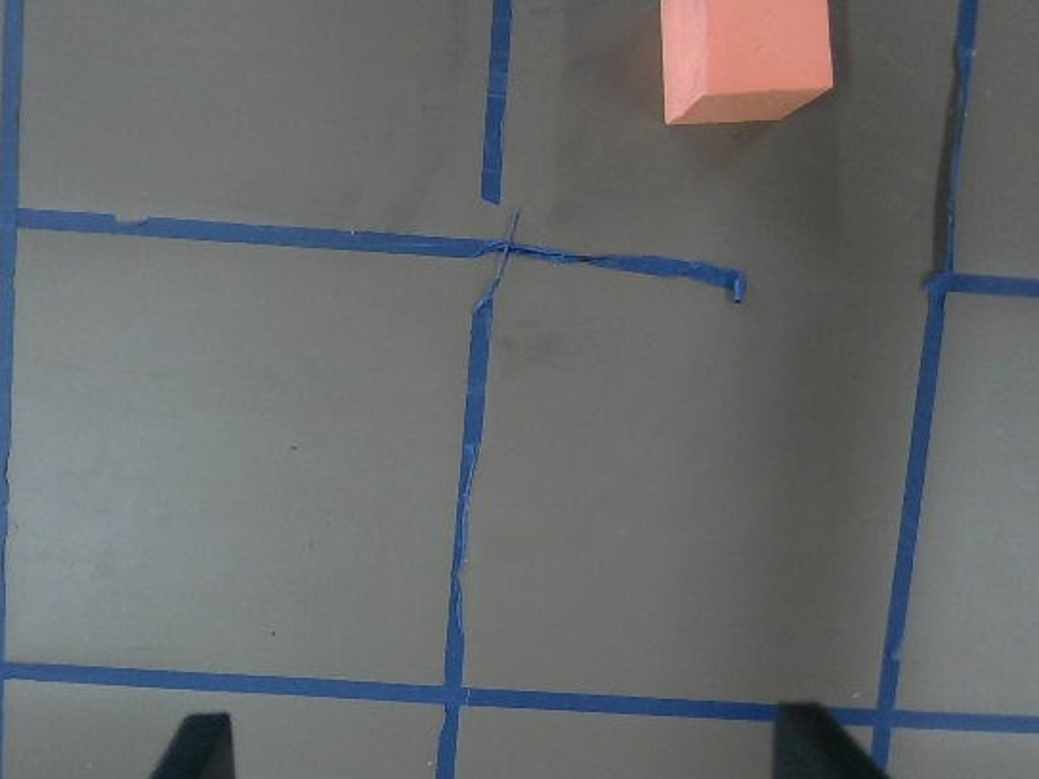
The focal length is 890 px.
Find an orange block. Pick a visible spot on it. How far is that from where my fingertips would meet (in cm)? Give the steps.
Where the fingertips would meet: at (497, 728), depth ~ 16.0 cm
Orange block: at (747, 35), depth ~ 39.2 cm
Ahead = object depth - fingertip depth = 39.2 - 16.0 = 23.2 cm
Right of the fingertips ~ 12.8 cm
Down from the fingertips ~ -22.4 cm
Distance = sqrt(ahead**2 + right**2 + down**2) = sqrt(23.2**2 + 12.8**2 + (-22.4)**2) = 34.7 cm
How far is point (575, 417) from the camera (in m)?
0.466
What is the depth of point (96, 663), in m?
0.475
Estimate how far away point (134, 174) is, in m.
0.448
